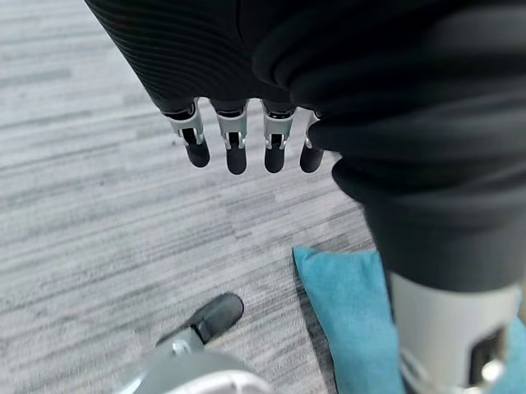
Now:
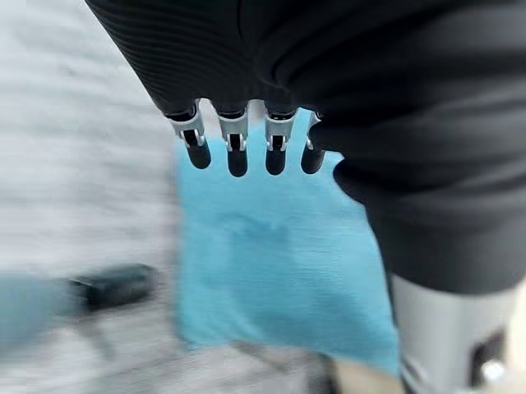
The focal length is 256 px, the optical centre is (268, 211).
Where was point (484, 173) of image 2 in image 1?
on the gripper
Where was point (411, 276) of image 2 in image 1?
on the gripper
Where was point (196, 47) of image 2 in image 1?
on the gripper
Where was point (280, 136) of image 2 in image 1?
on the gripper
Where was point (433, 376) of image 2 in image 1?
on the gripper
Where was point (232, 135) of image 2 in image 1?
on the gripper
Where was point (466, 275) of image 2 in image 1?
on the gripper
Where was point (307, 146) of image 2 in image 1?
on the gripper
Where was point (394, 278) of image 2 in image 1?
on the gripper
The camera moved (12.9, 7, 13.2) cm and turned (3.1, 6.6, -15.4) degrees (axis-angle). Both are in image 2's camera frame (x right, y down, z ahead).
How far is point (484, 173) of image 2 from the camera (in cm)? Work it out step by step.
In image 1: it moves with the camera, so can't triangulate
Estimated depth ≈ 4.9 cm
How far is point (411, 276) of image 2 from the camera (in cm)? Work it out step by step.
In image 1: it moves with the camera, so can't triangulate
Estimated depth ≈ 6.6 cm
